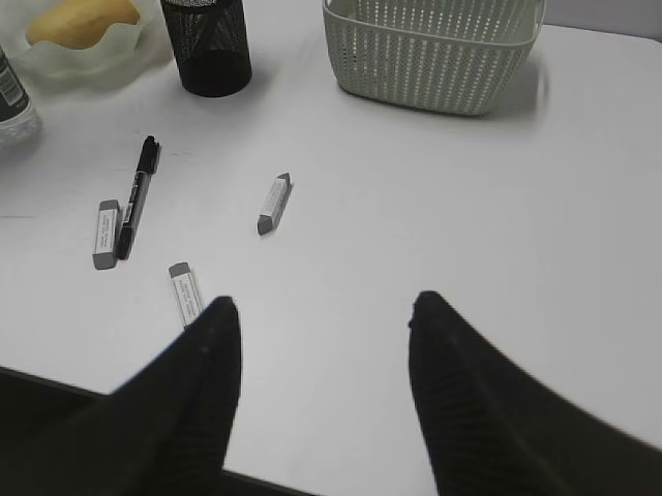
Query: Find the distance between pixel 387,400 and pixel 366,340. Report lengths in centimeters. Roughly is fine.
Result: 4
Query: Quick one: pixel 500,208 nearer the lens than pixel 284,123? Write 1 for yes and 0 for no.
Result: 1
Query: I'd like to know the distance between pixel 339,329 and pixel 369,74. Report lengths in centimeters. Roughly is fine.
Result: 26
